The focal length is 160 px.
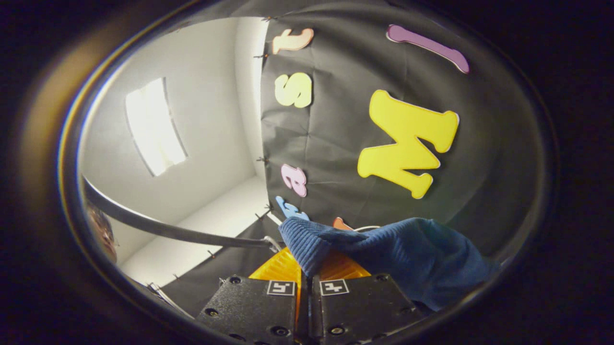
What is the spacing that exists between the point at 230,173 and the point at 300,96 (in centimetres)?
168.0

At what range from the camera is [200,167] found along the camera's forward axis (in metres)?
1.526

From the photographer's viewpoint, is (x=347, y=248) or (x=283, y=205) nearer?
(x=347, y=248)

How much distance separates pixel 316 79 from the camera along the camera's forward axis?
537 mm

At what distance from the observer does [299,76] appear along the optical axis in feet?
1.921

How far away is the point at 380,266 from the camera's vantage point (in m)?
0.107

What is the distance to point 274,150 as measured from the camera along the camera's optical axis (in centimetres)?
93.8

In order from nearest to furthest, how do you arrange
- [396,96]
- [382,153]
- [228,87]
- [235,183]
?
[396,96] < [382,153] < [228,87] < [235,183]

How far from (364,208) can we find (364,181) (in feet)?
0.457

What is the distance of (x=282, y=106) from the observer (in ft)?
2.441

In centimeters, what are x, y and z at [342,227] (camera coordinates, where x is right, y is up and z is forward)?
(18.2, -30.7, 75.1)

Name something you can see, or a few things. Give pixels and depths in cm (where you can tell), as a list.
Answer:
- garment (407, 249): 10.6 cm
- rail (168, 230)

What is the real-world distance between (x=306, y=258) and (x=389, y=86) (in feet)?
1.745

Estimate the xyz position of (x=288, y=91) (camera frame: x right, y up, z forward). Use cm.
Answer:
(-9.9, 49.1, 66.8)

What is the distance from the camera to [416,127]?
13.98 inches

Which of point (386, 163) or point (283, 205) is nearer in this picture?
point (386, 163)

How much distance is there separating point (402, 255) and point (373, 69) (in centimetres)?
56.2

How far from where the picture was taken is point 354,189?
2.043 ft
